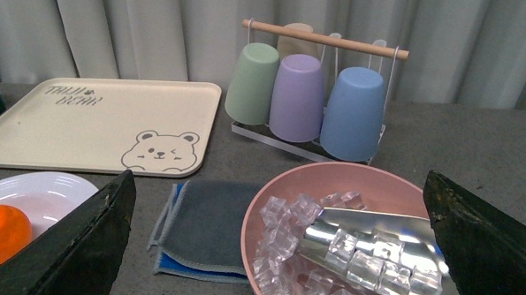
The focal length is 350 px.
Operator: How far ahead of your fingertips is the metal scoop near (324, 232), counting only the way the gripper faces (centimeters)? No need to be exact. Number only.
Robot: 14
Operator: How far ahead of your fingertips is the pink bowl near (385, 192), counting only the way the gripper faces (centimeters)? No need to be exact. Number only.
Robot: 20
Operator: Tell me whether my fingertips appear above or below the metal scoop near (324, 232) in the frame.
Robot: Above.
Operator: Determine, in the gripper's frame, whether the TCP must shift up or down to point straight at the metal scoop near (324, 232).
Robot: down
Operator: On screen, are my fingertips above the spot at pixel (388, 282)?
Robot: Yes.
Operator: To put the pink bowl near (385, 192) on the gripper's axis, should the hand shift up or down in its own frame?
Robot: down
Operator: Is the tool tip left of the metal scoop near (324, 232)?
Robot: Yes.
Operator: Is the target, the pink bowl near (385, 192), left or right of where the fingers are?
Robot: right
